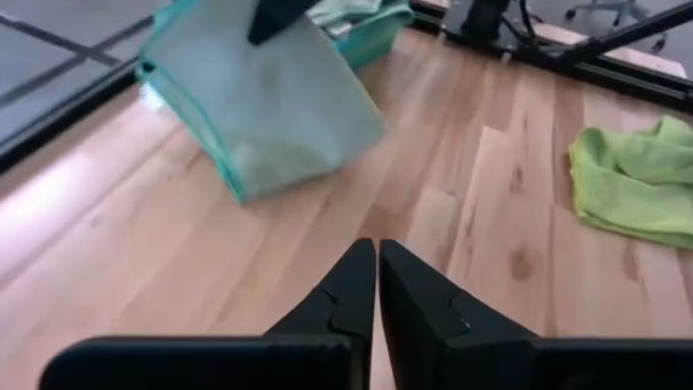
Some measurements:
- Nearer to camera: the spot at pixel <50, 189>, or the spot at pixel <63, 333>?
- The spot at pixel <63, 333>.
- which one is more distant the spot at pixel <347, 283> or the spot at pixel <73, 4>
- The spot at pixel <73, 4>.
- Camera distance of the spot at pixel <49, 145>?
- Approximately 388 mm.
